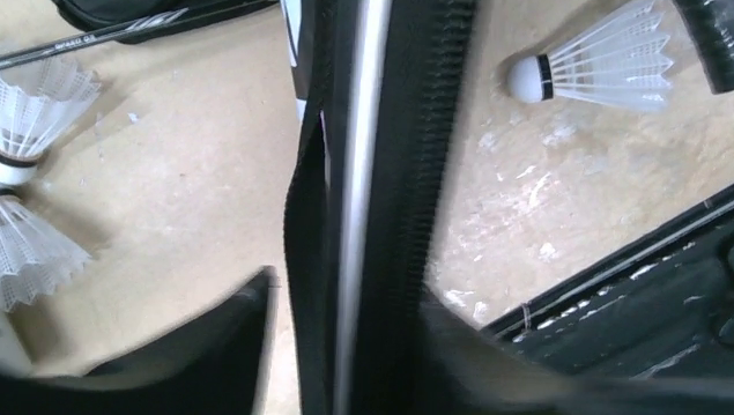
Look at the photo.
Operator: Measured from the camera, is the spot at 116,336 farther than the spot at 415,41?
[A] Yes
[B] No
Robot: [A]
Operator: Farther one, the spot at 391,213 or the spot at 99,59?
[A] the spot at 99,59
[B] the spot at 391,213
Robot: [A]
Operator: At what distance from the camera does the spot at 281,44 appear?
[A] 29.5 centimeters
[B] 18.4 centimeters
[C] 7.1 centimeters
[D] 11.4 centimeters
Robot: [A]
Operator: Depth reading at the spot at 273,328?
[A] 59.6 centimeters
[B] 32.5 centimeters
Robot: [B]
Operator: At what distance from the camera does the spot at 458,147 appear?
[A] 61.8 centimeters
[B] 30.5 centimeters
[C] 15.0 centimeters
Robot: [B]
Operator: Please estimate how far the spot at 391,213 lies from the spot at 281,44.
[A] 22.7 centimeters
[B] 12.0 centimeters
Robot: [A]
